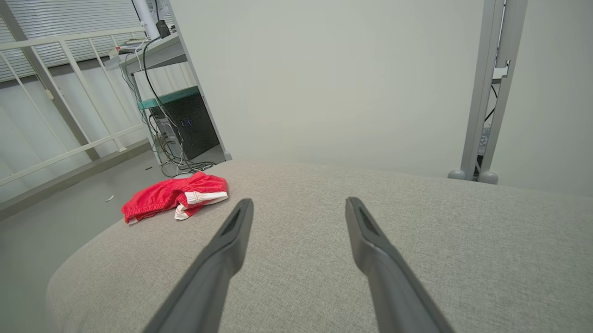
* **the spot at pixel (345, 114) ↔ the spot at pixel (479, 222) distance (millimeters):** 512
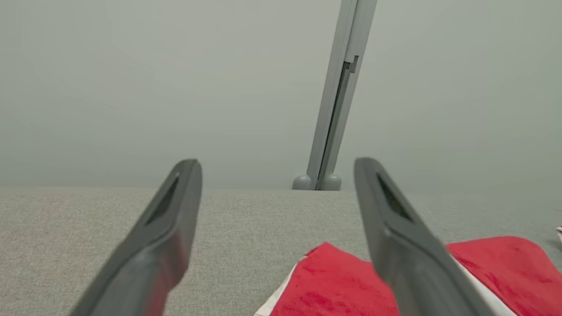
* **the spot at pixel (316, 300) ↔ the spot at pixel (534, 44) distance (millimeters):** 791
